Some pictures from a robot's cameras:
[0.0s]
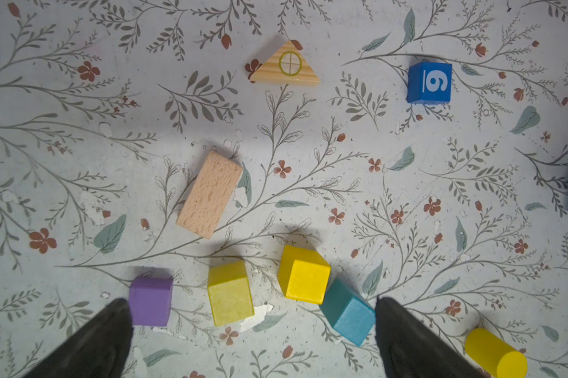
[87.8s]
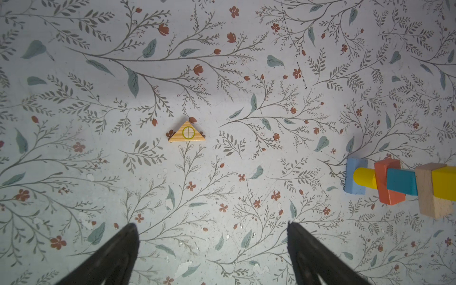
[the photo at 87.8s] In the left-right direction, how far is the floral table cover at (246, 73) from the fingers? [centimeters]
To line the gripper up with the floral table cover at (246, 73), it needs to move 5.6cm right.
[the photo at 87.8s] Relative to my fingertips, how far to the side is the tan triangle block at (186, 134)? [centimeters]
The arm's lateral step to align the jaws with the tan triangle block at (186, 134) is 3.9cm left.
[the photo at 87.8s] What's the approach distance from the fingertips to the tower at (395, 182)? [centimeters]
The approach depth from the fingertips to the tower at (395, 182) is about 11.5cm.
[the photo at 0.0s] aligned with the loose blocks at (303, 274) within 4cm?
no
